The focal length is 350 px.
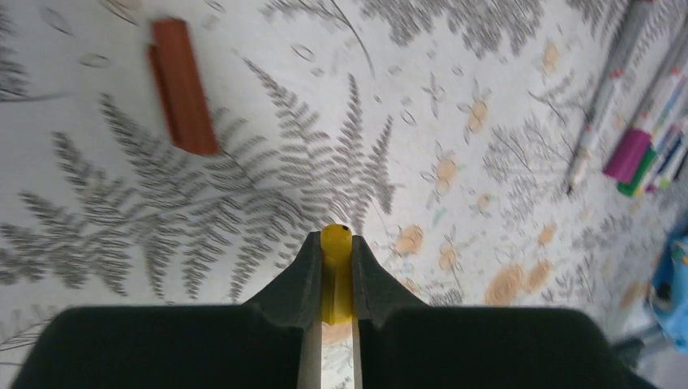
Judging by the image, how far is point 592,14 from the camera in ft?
0.68

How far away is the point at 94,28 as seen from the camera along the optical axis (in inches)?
3.97

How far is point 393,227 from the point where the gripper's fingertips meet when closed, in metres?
0.04

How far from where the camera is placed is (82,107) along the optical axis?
0.10 metres

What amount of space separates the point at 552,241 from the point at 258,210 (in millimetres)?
238

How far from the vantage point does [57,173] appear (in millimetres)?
108

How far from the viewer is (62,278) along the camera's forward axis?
118mm

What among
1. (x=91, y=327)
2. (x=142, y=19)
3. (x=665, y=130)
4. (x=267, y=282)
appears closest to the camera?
(x=91, y=327)

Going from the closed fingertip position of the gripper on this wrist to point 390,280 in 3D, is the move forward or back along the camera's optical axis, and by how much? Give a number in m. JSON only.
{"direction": "back", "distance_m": 0.055}

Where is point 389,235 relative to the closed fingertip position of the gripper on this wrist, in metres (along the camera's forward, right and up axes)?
(0.036, 0.025, -0.001)

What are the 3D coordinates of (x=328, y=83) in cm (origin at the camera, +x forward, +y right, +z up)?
(14.1, -0.7, 4.6)

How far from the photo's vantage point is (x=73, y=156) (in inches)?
4.26

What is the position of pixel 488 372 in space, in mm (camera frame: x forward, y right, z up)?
(31, 13, -16)

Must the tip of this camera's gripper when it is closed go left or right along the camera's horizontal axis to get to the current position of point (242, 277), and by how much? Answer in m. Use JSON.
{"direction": "left", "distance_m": 0.042}

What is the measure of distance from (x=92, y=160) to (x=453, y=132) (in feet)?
0.52

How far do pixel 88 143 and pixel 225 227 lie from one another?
0.177 feet

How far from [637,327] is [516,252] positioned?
1.178ft

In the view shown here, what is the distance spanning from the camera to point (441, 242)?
20.8cm

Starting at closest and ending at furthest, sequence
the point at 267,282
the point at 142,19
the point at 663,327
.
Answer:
the point at 142,19
the point at 267,282
the point at 663,327

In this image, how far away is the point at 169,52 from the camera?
0.342ft

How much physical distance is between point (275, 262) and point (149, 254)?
50 mm

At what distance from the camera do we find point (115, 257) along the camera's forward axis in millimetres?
124

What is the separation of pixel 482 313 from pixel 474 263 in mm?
212

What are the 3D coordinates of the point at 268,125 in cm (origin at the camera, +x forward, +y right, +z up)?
(13.5, -3.0, 2.8)

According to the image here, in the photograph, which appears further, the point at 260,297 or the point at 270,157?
the point at 270,157

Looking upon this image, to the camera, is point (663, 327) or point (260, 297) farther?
point (663, 327)

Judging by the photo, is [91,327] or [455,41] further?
[455,41]
